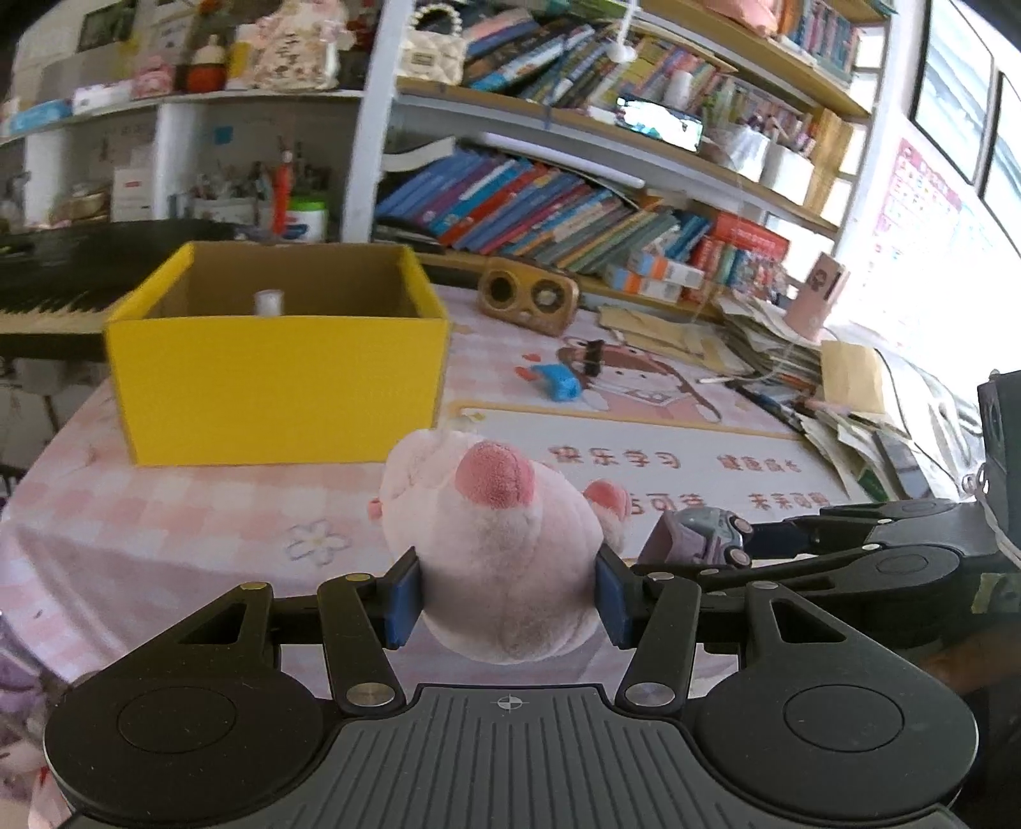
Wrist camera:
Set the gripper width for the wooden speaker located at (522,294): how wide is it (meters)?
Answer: approximately 0.083 meters
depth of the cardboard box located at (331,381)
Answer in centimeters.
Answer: approximately 29.6 centimeters
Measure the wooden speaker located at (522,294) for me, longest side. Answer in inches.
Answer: approximately 5.4 inches
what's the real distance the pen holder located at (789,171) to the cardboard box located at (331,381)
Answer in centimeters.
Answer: approximately 88.1 centimeters
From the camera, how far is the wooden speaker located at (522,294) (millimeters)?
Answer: approximately 626 millimeters
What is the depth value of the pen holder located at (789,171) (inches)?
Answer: approximately 26.8 inches
